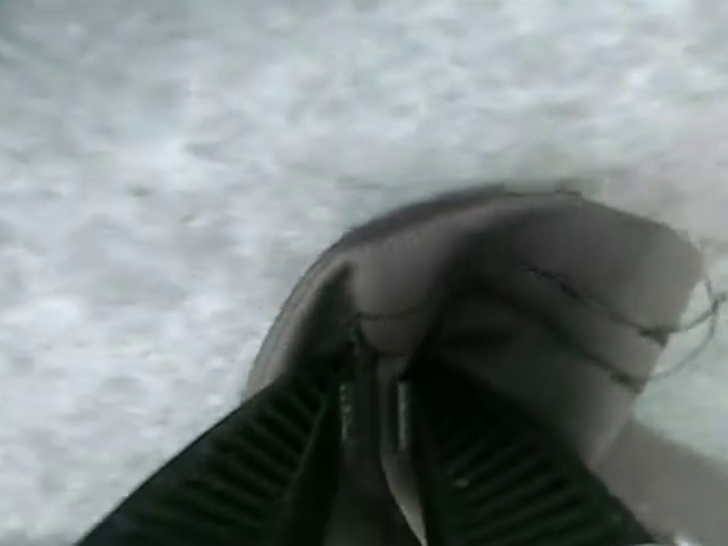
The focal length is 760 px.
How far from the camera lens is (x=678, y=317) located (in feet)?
0.35

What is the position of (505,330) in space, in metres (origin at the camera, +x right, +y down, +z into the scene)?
(0.021, 0.008, 0.110)

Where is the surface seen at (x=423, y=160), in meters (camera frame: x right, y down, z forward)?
(0.008, -0.015, 0.097)

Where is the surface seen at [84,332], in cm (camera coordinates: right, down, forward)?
(-4.1, 0.9, 11.5)

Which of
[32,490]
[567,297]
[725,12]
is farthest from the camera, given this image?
[32,490]

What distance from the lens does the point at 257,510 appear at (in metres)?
0.09

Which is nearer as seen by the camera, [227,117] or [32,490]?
[227,117]

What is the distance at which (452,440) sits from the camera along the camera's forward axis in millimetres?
101

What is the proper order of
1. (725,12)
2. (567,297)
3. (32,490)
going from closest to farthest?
(725,12) → (567,297) → (32,490)

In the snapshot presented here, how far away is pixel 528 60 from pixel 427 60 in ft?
0.04

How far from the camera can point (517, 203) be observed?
0.10 m

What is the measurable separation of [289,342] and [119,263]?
27 mm

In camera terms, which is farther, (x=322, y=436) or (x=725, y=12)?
(x=322, y=436)

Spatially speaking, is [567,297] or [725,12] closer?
[725,12]

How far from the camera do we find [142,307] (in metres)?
0.11

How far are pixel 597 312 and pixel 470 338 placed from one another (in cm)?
1.9

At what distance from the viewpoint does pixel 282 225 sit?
10.4cm

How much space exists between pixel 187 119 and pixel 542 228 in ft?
0.16

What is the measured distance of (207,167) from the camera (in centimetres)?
10.0

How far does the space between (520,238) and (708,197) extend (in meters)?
0.03

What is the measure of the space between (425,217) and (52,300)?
0.182 feet

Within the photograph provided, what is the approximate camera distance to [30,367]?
12.0cm

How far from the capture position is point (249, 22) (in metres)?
0.09
